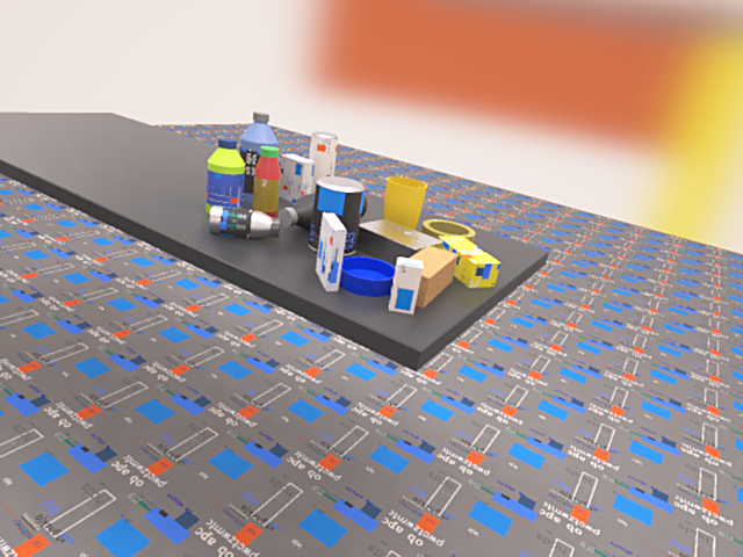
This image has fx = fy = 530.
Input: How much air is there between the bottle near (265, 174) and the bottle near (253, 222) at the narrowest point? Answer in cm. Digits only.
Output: 8
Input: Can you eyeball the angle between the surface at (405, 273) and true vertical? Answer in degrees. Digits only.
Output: 0
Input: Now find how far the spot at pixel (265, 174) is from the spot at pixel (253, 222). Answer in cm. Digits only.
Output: 13
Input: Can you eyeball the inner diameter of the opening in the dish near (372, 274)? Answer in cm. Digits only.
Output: 8
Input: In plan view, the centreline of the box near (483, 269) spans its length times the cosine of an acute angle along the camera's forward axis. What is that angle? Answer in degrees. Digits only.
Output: 25
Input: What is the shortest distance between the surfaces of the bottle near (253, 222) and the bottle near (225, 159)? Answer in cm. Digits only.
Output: 7
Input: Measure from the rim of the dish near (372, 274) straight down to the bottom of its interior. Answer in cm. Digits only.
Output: 2
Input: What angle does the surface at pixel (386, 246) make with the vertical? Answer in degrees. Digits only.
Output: 0
